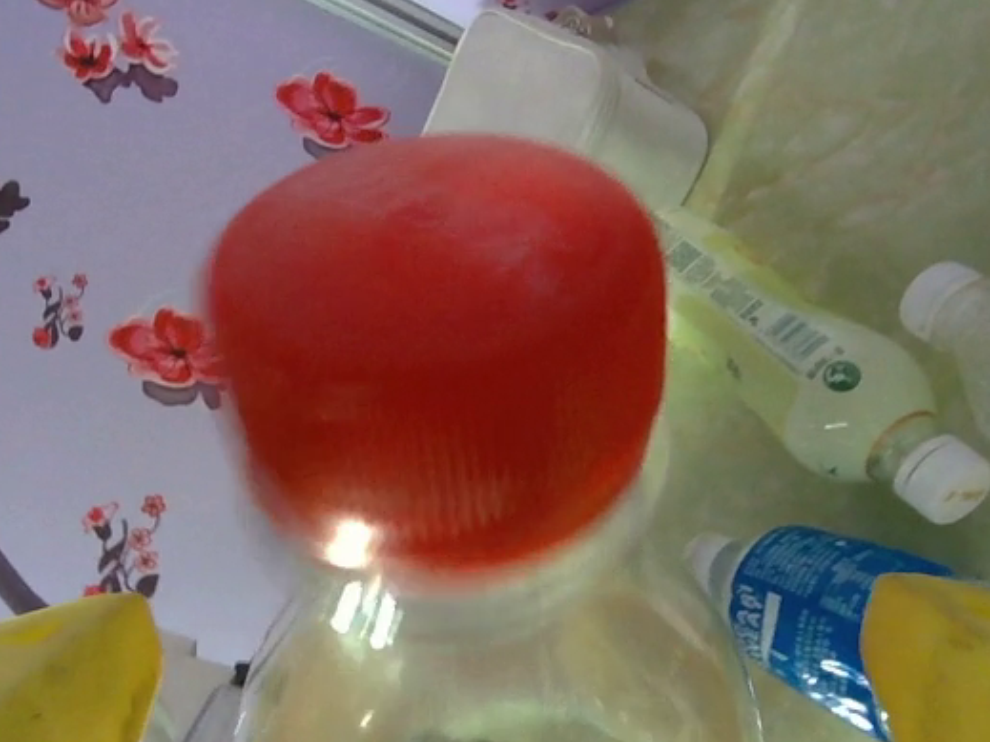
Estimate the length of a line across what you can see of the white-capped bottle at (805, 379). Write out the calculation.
Real size ≈ 5.5 cm
Endpoints: (772, 430), (845, 320)
Apparent size = √((845 − 772)² + (430 − 320)²) = 132 px
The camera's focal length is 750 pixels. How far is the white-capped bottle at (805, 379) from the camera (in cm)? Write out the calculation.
Depth = focal length × real size ÷ apparent size = 750 × 5.5 ÷ 132 = 31.2 cm
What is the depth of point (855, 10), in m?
0.405
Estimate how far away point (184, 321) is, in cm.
68.3
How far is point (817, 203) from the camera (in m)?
0.395
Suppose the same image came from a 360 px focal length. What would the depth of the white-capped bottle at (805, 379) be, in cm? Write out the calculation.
Depth = focal length × real size ÷ apparent size = 360 × 5.5 ÷ 132 = 15.0 cm
